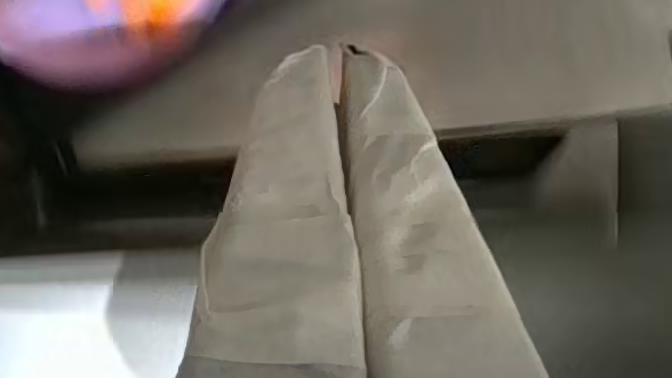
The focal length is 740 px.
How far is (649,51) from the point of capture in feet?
1.110

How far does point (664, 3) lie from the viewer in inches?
13.22

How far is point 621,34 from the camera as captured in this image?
338 millimetres

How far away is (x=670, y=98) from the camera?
1.114ft
